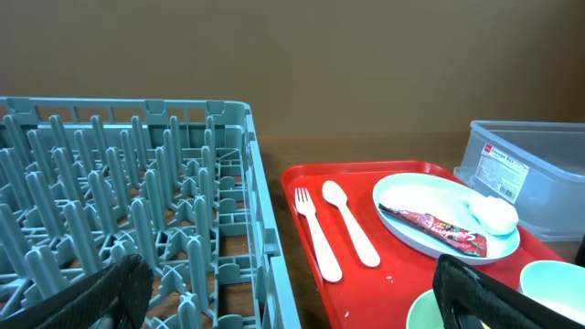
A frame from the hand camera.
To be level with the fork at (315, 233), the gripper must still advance 0.213 m.
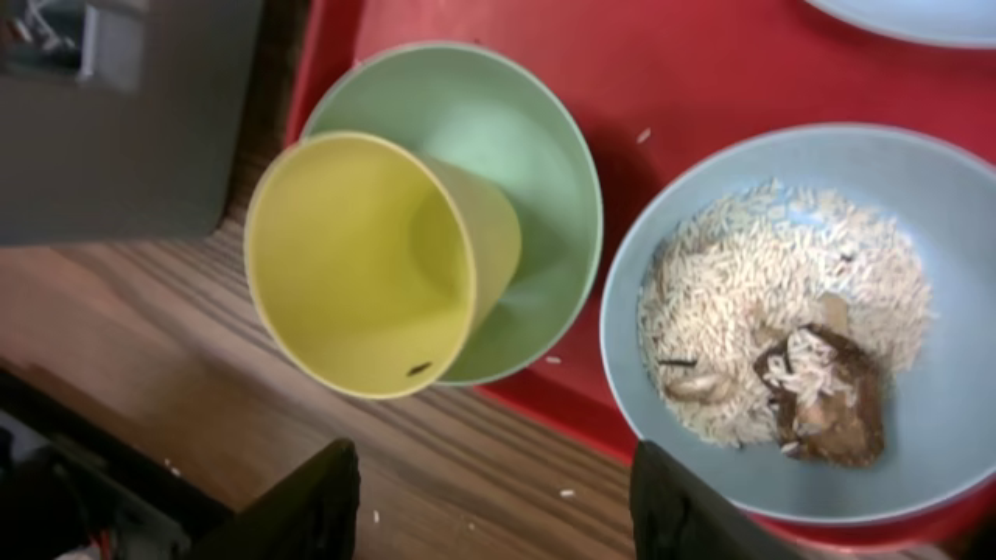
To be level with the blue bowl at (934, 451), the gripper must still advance 0.046 m.
